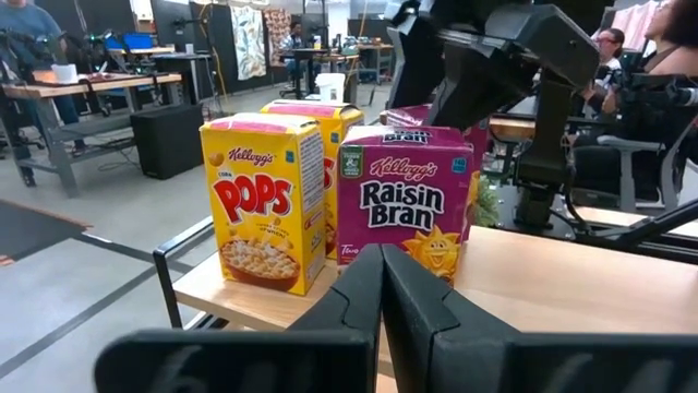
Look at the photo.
Prompt: Work out how far pixel [224, 190] is from the camera's viewpoint.
(A) 246mm (B) 498mm (C) 122mm
Response: (A)

Prompt: Of pixel [459, 90] and pixel [122, 198], is the latter farther from the camera?
(A) No (B) Yes
Response: (B)

Prompt: So how far away from us is pixel [399, 342] in this picture?
(A) 79mm (B) 39mm
Response: (A)

